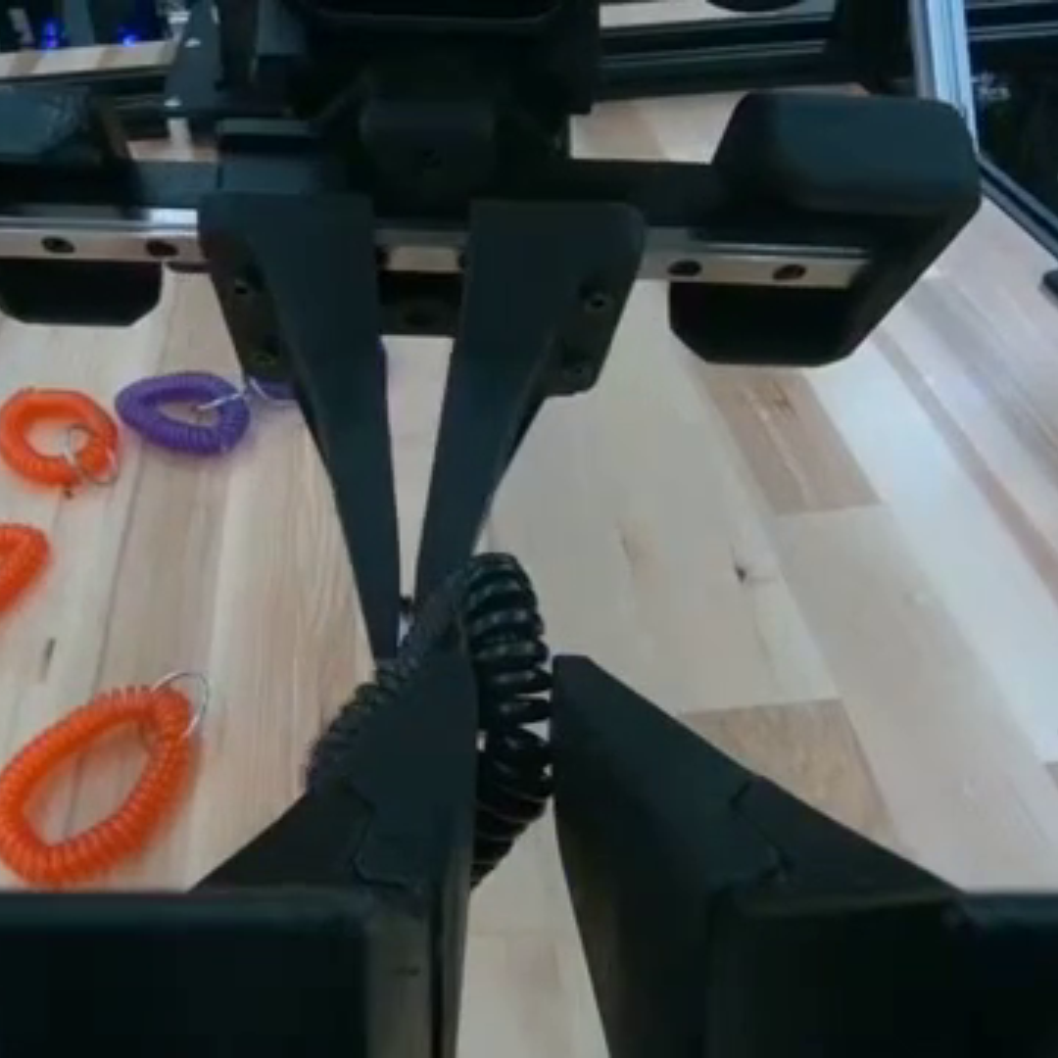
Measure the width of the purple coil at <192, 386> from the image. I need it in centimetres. roughly 5.1 cm
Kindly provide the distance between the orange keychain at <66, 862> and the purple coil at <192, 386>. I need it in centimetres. roughly 20.2 cm
